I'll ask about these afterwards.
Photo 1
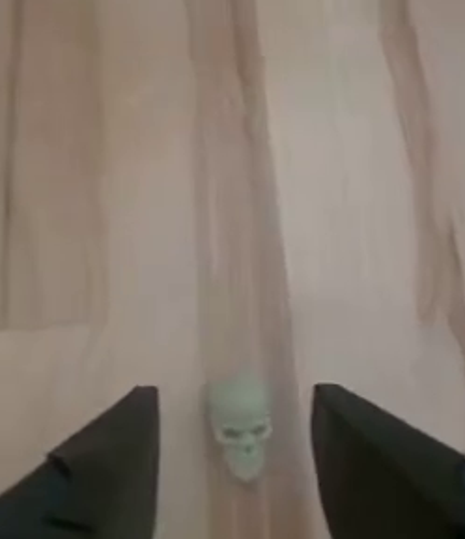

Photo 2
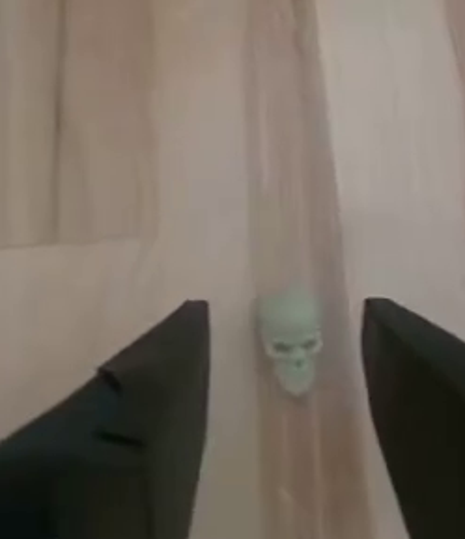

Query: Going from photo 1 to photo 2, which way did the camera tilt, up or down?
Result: down
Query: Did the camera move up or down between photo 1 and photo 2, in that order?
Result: down
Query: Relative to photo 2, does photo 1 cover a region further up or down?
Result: up
